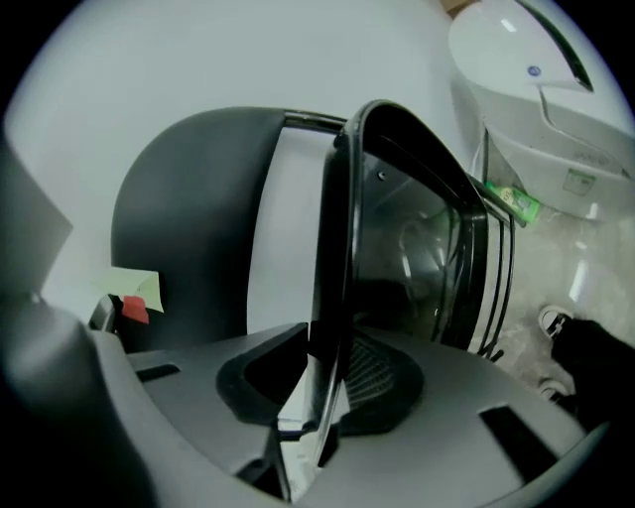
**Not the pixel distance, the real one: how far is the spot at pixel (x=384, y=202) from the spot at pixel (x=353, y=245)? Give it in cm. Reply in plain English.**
Straight-line distance, the spot at pixel (x=384, y=202) to the spot at pixel (x=353, y=245): 9 centimeters.

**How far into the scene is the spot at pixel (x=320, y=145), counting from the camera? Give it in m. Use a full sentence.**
The spot at pixel (x=320, y=145) sits 0.20 meters from the camera.

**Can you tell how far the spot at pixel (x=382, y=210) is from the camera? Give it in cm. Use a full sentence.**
The camera sees the spot at pixel (x=382, y=210) at a depth of 14 centimeters.

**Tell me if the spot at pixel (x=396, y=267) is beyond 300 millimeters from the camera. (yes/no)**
No.

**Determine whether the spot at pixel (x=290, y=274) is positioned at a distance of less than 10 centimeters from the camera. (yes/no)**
No.

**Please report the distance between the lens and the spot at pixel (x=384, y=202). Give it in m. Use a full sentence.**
The estimated depth of the spot at pixel (x=384, y=202) from the camera is 0.14 meters.

